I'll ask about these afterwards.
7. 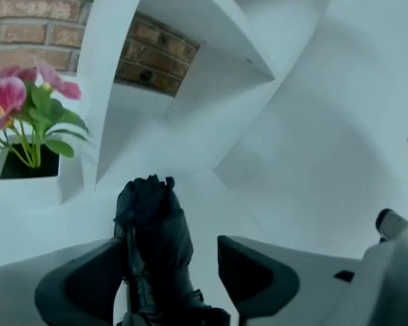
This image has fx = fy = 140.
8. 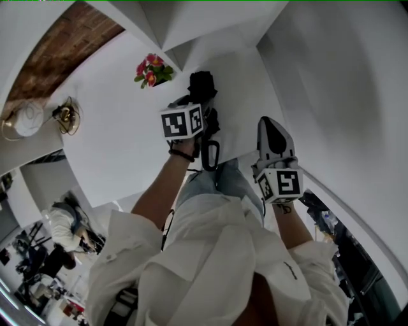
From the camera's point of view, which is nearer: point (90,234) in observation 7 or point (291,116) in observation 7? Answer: point (90,234) in observation 7
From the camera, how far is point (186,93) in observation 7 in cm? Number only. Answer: 38.4
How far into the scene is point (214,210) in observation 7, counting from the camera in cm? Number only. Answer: 29.3
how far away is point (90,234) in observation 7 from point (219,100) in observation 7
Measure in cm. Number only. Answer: 34.8
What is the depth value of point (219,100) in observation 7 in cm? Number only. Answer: 32.7
